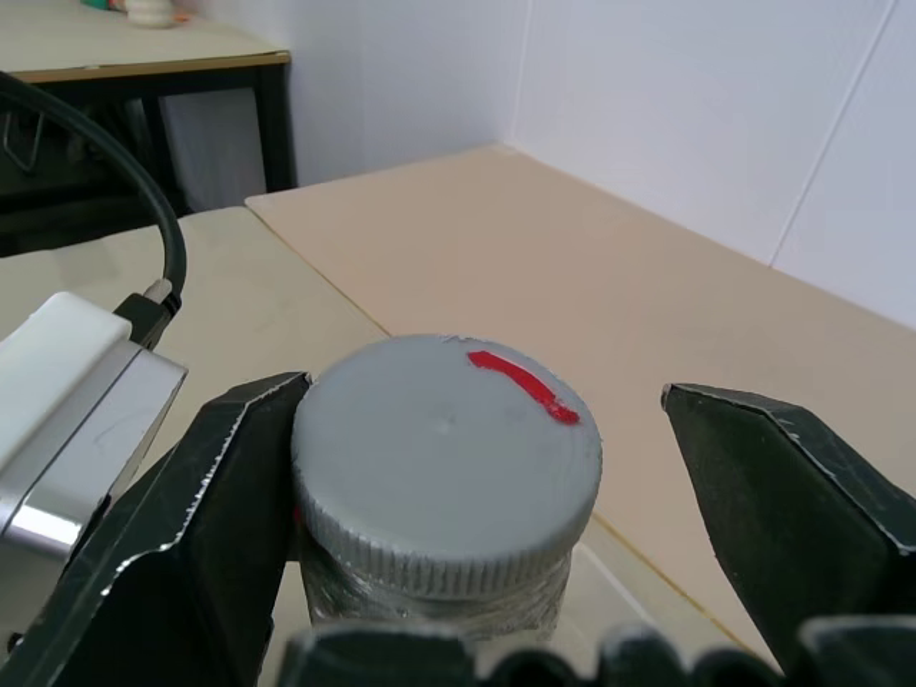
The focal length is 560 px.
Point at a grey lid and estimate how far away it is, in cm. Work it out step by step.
Position in the image: (444, 485)
Opposite edges: (294, 467), (600, 467)
Size in pixels = 600 - 294 = 306 px
Actual size ≈ 4.2 cm
Depth = focal length × actual size / size in pixels = 560 × 4.2 / 306 = 7.7 cm
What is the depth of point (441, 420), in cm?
8.1
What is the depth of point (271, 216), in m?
0.591
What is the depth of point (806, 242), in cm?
57.2
